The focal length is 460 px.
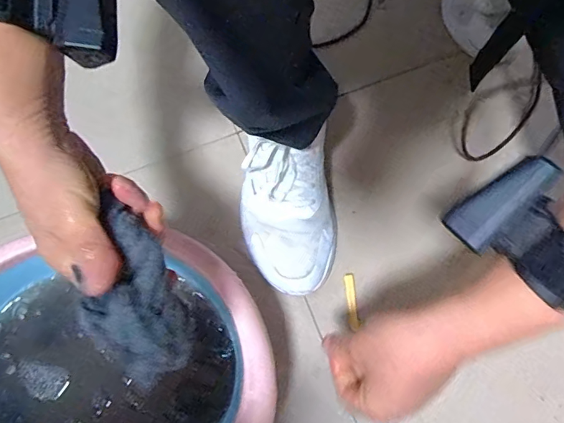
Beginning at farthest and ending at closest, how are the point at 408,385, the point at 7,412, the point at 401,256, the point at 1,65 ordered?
the point at 401,256, the point at 7,412, the point at 408,385, the point at 1,65

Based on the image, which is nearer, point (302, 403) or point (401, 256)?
point (302, 403)

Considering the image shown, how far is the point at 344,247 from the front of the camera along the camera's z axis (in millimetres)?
528

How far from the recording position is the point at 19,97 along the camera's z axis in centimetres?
28.2

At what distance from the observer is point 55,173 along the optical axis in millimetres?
276

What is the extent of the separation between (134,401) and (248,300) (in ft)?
0.474

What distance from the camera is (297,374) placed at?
485 millimetres

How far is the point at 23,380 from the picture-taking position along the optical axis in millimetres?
436

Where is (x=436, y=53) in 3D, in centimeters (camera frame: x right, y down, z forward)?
(20.1, -20.6, 60.1)

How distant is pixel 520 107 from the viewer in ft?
1.879

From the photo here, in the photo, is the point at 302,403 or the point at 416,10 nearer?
the point at 302,403

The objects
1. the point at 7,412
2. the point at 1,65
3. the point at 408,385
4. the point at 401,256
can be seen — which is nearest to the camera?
the point at 1,65

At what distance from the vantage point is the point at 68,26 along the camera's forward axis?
0.284 metres

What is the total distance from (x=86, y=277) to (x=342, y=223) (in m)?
0.327

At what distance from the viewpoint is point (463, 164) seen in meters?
0.555

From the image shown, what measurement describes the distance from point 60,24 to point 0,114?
0.217 ft

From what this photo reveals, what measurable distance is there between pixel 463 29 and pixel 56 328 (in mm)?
581

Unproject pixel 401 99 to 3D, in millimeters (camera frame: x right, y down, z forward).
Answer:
(151, -143, 586)

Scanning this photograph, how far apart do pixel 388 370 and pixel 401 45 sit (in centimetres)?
43.8

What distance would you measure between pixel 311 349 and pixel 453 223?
0.258 metres

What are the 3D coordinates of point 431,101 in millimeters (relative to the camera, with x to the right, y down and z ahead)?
(190, -140, 587)

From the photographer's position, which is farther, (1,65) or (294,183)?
(294,183)

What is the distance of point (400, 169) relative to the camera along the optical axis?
0.553 metres
